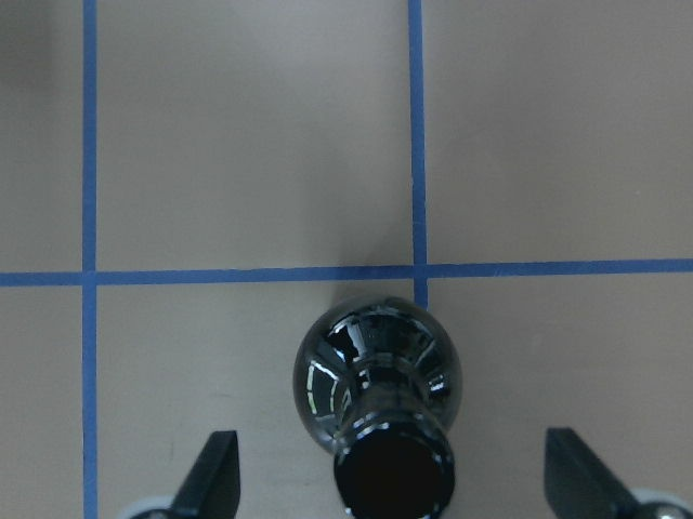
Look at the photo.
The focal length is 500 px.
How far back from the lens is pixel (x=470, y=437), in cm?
36.1cm

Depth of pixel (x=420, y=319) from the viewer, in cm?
21.9cm

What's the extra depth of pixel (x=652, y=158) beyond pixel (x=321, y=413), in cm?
16.1cm

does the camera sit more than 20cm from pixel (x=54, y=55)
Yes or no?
yes

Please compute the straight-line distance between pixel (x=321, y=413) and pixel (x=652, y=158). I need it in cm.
31.6cm

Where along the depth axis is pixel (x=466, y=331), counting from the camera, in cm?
36.3cm

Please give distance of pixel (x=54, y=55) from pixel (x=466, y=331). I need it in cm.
36.3cm

